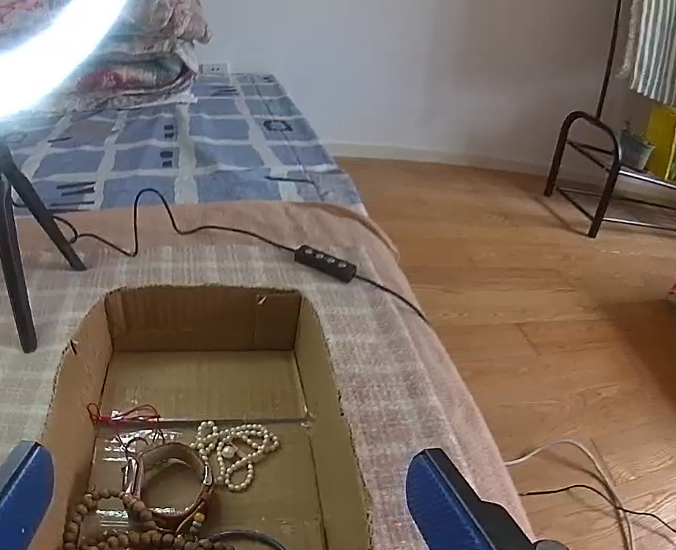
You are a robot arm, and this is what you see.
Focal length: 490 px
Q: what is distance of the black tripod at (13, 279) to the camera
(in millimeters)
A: 355 mm.
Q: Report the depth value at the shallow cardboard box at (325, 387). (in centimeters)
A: 32 cm.
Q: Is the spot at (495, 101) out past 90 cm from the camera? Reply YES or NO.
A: YES.
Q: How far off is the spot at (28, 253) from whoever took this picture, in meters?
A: 0.48 m.
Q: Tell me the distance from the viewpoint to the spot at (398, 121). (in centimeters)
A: 177 cm.
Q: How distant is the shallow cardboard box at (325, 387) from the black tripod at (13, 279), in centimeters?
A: 28 cm.
